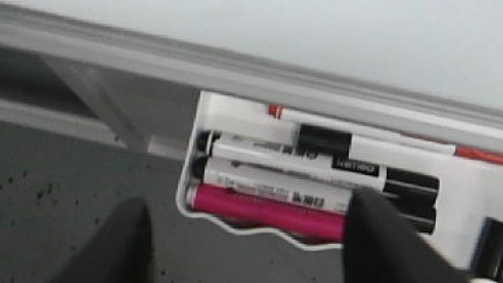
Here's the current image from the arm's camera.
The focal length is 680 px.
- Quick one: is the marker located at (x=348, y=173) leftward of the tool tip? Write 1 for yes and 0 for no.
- 0
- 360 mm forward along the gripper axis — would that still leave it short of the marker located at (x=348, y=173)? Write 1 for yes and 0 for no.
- 0
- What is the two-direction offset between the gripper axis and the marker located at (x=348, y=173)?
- 60 mm to the right / 137 mm down
